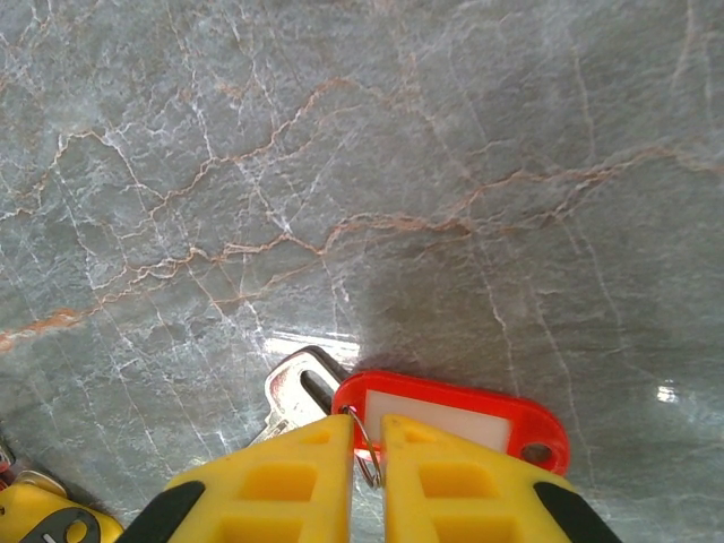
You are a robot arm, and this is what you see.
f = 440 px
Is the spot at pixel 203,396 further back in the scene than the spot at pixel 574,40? Yes.
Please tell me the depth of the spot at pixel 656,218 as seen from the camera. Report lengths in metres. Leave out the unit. 0.071
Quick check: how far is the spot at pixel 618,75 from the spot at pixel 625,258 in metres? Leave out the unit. 0.029
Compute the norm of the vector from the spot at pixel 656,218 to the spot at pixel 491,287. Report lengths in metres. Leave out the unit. 0.029
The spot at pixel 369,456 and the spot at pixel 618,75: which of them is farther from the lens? spot at pixel 369,456
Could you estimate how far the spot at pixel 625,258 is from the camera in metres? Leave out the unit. 0.074
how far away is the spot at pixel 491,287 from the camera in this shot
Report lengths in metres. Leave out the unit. 0.083
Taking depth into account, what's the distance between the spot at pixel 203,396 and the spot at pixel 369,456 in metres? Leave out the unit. 0.048
